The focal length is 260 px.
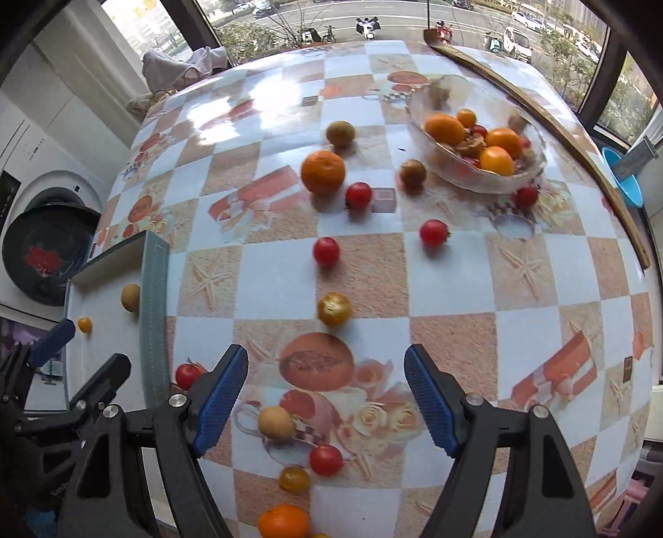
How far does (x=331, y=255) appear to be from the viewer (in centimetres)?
17.5

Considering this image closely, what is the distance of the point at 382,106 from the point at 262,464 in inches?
14.12

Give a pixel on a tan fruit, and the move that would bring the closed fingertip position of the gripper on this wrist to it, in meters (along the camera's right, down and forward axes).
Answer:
(276, 424), offset (-0.032, 0.054, 0.014)

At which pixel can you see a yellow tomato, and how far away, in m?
(334, 308), 0.157 m

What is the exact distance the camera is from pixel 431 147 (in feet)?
0.490

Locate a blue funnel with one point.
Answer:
(621, 175)

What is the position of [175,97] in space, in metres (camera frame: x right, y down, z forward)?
(-0.301, -0.373, 0.343)

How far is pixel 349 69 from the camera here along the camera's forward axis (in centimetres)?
26.1

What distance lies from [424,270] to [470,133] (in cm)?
13.8

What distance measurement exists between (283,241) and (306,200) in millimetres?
41

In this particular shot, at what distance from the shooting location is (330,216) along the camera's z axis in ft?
0.653

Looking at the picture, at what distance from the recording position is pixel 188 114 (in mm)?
313

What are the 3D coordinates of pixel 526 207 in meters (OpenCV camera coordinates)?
(0.178, -0.067, 0.165)

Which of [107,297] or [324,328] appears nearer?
[324,328]

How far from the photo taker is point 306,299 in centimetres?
18.3

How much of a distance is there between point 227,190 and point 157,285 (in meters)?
0.117

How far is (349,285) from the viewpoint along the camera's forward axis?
18.0cm

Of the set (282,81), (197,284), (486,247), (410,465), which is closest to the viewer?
(410,465)

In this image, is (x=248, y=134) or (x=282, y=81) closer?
(x=248, y=134)

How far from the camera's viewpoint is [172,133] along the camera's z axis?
305 mm
